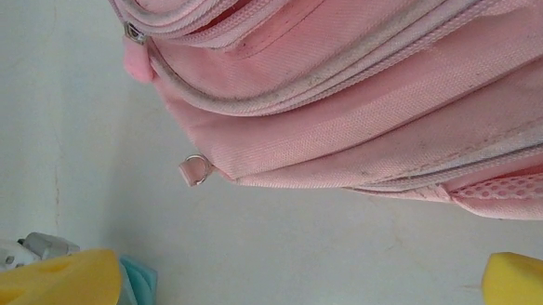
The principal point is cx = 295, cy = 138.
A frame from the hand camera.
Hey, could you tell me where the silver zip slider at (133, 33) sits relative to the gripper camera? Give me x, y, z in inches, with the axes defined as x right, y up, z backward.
(-2.4, 1.6, -5.4)
